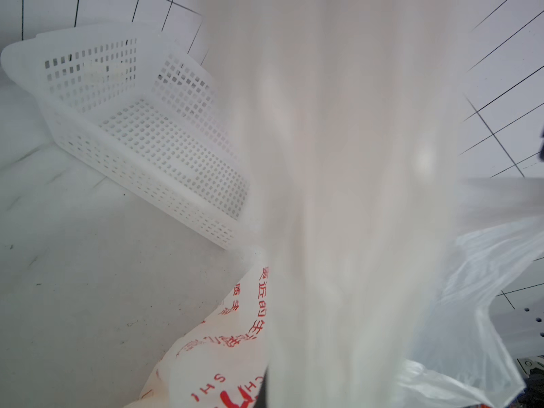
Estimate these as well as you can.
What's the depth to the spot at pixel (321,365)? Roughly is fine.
0.12m
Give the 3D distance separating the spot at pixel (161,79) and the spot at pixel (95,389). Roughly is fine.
0.44m
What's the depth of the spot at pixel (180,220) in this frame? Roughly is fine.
0.36m
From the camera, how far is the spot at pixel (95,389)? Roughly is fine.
0.22m
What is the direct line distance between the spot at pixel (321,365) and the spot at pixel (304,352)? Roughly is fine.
0.05m
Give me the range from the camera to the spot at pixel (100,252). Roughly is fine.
0.28m
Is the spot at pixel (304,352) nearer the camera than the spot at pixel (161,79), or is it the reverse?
The spot at pixel (304,352)
